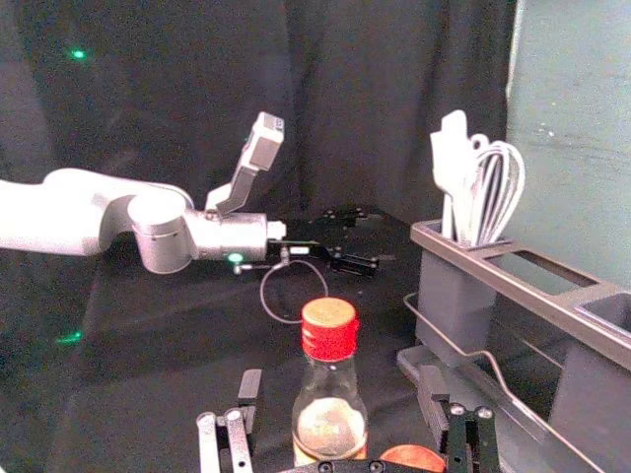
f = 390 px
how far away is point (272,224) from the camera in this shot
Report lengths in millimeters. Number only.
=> 463
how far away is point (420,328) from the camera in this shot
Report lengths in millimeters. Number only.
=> 389
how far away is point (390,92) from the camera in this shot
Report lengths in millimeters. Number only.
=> 879
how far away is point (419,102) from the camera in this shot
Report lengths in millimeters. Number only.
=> 901
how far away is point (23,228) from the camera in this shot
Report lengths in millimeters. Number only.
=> 397
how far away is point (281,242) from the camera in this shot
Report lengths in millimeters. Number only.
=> 452
